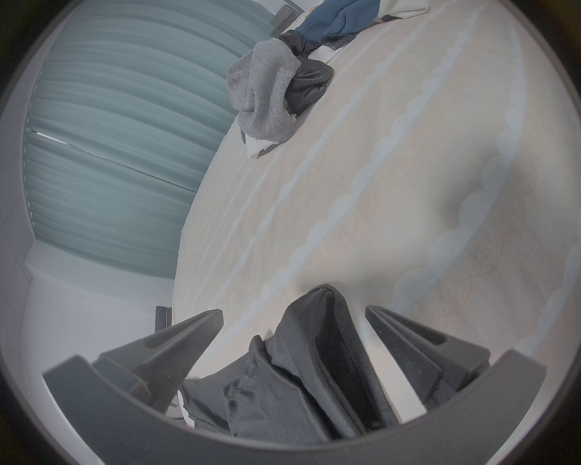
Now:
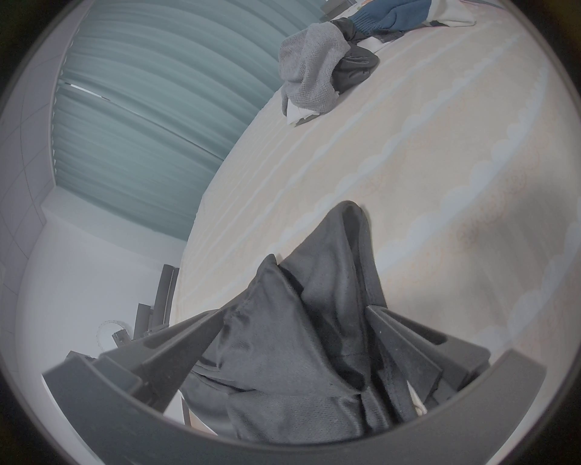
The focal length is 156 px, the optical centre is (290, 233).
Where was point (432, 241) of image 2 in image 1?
[420, 304]
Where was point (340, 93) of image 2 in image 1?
[298, 116]
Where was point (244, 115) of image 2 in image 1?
[210, 143]
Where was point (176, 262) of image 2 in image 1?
[168, 302]
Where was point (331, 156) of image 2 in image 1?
[297, 197]
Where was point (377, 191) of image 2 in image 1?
[353, 244]
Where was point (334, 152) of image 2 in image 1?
[299, 192]
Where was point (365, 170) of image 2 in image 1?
[336, 216]
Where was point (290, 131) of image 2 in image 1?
[253, 163]
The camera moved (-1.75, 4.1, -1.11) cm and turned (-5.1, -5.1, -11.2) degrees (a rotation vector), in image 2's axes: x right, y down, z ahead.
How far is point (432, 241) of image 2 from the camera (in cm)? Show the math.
In image 1: (420, 304)
Lens distortion: too large to triangulate
Depth ≈ 7.3 cm
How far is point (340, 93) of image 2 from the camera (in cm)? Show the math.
In image 1: (298, 116)
Lens distortion: too large to triangulate
Depth ≈ 20.6 cm
